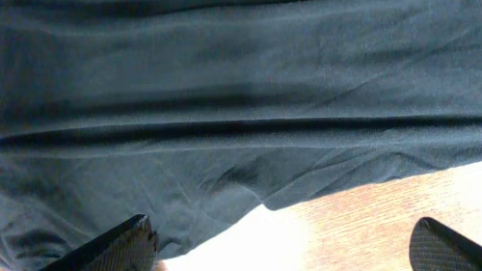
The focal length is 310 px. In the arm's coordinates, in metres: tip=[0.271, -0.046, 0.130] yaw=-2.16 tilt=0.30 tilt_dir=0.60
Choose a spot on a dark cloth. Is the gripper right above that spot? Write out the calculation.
Dark cloth: pixel (215, 80)
Where the gripper would land: (338, 108)
Offset right in the picture ~ -0.095 m
Offset up in the picture ~ 0.015 m
Picture right, in the arm's axes = (cos(yaw), sin(yaw)) = (cos(-2.16), sin(-2.16)) = (-0.556, -0.831)
Picture up, in the arm's axes = (-sin(yaw), cos(yaw)) = (0.831, -0.556)
Move = offset right * picture right + offset up * picture up = -0.095 * (-0.556, -0.831) + 0.015 * (0.831, -0.556) = (0.065, 0.071) m
New position = tip + move = (0.271, -0.046) + (0.065, 0.071) = (0.336, 0.025) m
Distance to move = sqrt(0.065**2 + 0.071**2) = 0.096 m
Lined up (within 0.02 m)? 0.096 >= 0.02, so no
